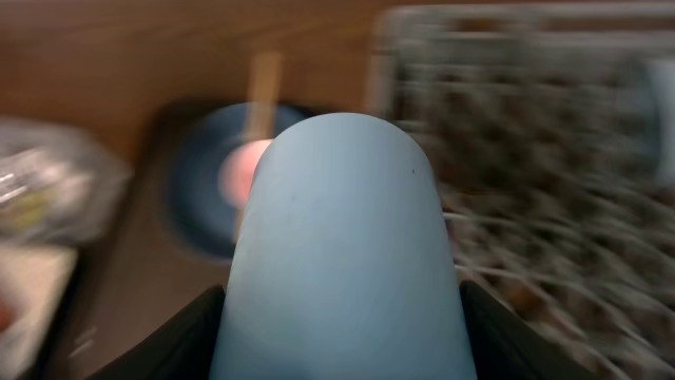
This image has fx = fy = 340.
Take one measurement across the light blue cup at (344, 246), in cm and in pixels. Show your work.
Physical size ≈ 5.6 cm
Endpoints: (236, 246), (448, 246)
Size in pixels = 448 - 236 = 212 px
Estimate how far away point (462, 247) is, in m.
0.365
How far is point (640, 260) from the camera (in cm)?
33.1
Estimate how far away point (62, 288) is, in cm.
44.5
